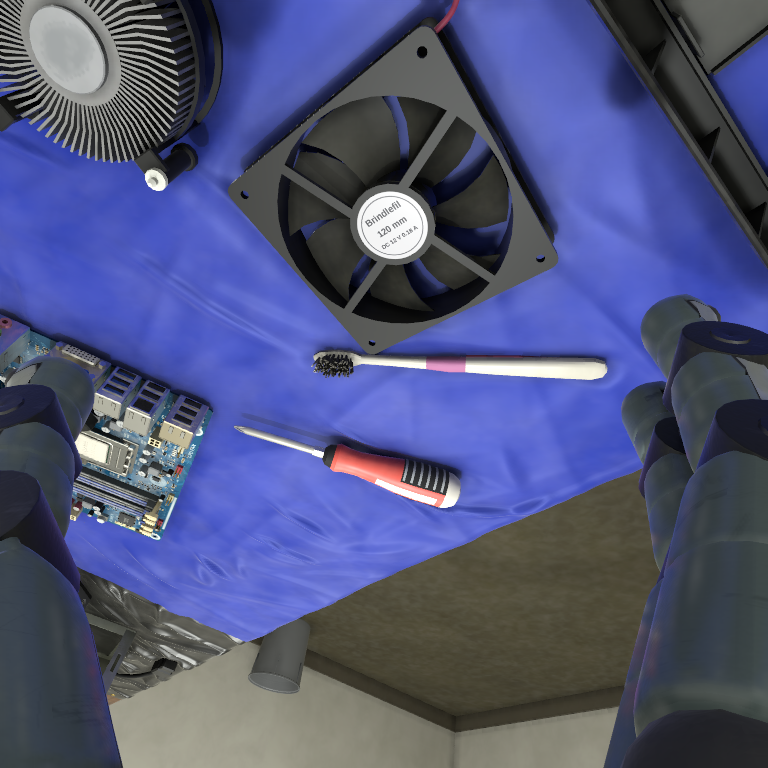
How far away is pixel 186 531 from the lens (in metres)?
0.54

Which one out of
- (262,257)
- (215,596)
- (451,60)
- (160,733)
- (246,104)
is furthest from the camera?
(160,733)

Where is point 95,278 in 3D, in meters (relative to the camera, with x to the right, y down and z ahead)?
(-0.185, -0.068, 0.333)

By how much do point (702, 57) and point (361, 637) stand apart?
2.69m

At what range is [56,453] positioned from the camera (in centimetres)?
9.6

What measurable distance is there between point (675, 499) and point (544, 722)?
3135mm

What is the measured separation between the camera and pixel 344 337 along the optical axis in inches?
13.27

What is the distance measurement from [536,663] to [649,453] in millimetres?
2694

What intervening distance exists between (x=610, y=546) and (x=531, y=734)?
156.9cm

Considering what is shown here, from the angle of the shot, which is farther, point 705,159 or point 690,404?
point 705,159

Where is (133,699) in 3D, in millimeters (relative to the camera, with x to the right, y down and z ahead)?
(-1037, 1305, 2152)

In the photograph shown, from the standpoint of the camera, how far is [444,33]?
0.713 ft

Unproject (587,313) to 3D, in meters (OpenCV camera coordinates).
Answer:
(0.115, -0.040, 0.294)

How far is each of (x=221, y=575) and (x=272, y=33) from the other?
21.14 inches

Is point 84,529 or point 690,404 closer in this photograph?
point 690,404

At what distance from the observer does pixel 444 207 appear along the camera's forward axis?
0.25 m

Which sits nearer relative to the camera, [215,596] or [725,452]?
[725,452]

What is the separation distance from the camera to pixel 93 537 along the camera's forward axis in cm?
58.6

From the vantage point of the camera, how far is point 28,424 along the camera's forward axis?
98 millimetres

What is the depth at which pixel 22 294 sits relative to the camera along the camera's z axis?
1.152 feet

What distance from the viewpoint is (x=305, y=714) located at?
8.373 ft

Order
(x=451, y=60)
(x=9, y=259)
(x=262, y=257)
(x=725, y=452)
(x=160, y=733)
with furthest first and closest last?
(x=160, y=733), (x=9, y=259), (x=262, y=257), (x=451, y=60), (x=725, y=452)

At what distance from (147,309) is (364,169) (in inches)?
7.34
